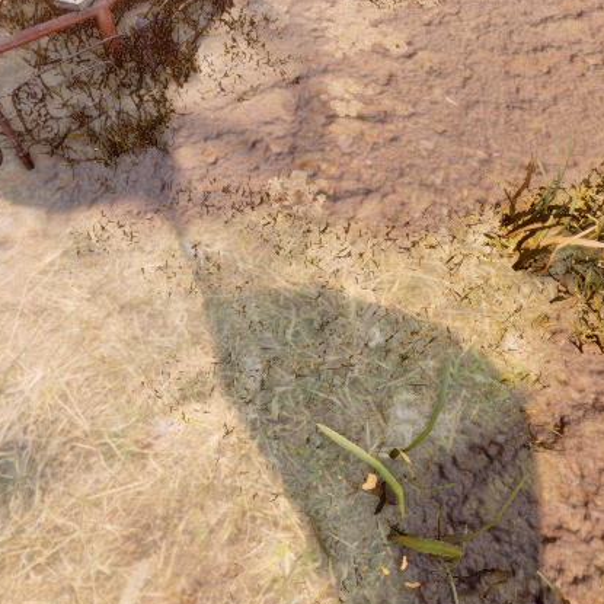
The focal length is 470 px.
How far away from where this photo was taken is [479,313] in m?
4.61

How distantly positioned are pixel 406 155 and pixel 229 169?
2.08m

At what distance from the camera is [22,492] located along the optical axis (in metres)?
3.49

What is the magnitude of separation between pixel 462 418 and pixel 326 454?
1172mm

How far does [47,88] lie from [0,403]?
4.15 m

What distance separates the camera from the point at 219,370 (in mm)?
4034

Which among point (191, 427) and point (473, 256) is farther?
point (473, 256)

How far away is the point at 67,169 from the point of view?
17.8 feet

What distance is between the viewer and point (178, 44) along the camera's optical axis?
6.08m

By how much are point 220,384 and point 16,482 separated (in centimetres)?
175

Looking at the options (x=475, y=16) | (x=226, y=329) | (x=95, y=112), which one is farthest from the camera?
(x=475, y=16)

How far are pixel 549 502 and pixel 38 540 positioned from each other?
3825mm

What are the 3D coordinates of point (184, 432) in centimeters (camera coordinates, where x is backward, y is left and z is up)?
(-377, 98, -107)

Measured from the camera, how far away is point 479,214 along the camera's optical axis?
17.2ft

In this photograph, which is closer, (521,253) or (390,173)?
(521,253)

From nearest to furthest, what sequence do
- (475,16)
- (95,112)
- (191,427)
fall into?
(191,427) < (95,112) < (475,16)

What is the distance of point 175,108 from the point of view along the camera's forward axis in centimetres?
576

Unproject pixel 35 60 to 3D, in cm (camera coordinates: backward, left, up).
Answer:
(-606, 364, 330)

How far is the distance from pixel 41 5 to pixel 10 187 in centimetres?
341

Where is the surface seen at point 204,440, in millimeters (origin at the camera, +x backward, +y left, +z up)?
(-3751, 804, -1122)

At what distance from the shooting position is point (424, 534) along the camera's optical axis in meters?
3.51

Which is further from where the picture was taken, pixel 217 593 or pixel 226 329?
pixel 226 329

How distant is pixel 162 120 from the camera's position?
5578mm
